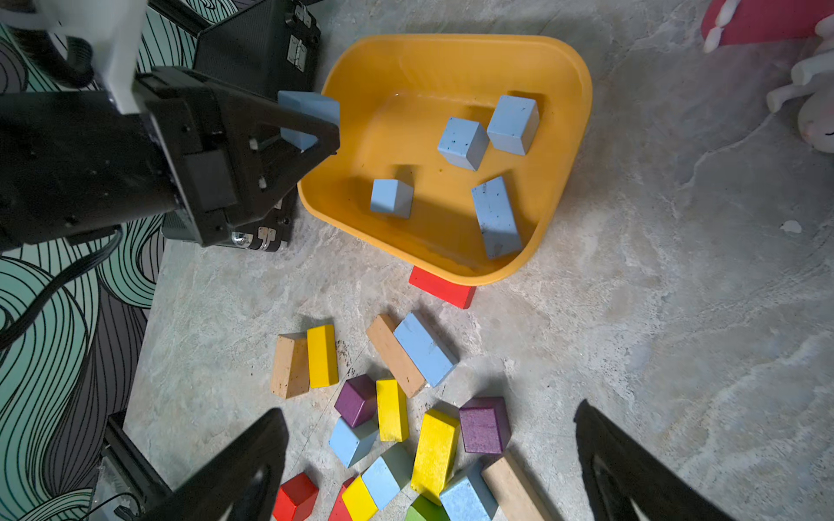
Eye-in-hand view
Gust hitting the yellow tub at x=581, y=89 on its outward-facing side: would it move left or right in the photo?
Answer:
Left
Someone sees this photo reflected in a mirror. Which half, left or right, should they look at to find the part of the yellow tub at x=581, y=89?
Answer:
Left
